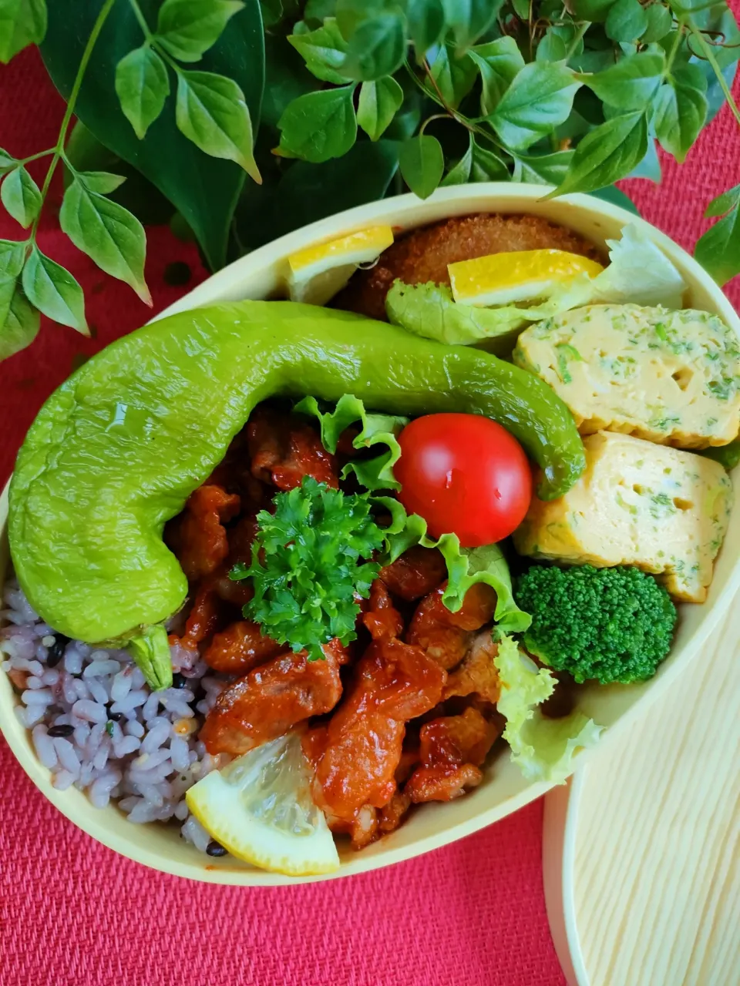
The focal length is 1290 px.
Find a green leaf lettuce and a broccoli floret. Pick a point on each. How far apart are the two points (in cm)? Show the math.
Green leaf lettuce: at (531, 725), depth ~ 30.3 cm
Broccoli floret: at (597, 620), depth ~ 29.2 cm
Offset across the image ~ 2.9 cm
Depth offset = 30.3 - 29.2 = 1.1 cm
Total distance = sqrt(offset across the image**2 + depth offset**2) = sqrt(2.9**2 + 1.1**2) = 3.1 cm
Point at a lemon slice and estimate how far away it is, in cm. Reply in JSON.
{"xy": [267, 809], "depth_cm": 29.1}
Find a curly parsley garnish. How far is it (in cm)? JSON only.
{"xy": [312, 565], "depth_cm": 27.5}
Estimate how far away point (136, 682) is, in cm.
29.3
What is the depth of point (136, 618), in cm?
27.7
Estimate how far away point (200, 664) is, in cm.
29.8
